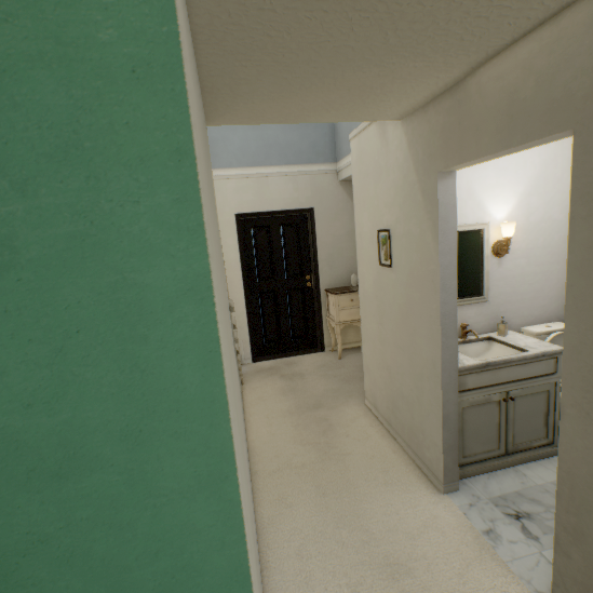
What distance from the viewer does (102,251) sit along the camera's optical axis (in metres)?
0.55

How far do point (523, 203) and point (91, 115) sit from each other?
125 inches

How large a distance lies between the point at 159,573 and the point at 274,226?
4641mm

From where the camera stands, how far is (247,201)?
4.75 m

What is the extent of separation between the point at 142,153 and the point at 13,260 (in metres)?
0.25

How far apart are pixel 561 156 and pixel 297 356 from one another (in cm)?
382

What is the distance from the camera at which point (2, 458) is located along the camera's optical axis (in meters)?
0.57

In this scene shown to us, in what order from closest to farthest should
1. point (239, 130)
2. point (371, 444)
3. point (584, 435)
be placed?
point (584, 435)
point (371, 444)
point (239, 130)

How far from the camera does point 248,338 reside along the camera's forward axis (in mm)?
5065

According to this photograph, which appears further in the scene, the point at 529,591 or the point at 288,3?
the point at 529,591

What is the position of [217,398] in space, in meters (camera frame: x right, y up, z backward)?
(-0.14, -0.18, -0.62)

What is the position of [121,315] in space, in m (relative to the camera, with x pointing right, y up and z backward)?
(-0.29, -0.03, -0.57)

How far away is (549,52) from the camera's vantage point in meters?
1.25

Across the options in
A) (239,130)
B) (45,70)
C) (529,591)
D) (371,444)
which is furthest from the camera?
(239,130)

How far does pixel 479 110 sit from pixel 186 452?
1.85 m

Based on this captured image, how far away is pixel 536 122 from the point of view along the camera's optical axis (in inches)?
52.4

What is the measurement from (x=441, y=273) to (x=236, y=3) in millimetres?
1668

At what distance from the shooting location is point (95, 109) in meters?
0.51

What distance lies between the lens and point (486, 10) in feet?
3.74

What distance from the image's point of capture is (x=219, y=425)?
2.07 feet

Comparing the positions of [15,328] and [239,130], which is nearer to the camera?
[15,328]

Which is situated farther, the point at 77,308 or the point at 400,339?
the point at 400,339

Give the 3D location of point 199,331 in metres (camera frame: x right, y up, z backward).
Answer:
(-0.17, -0.06, -0.60)
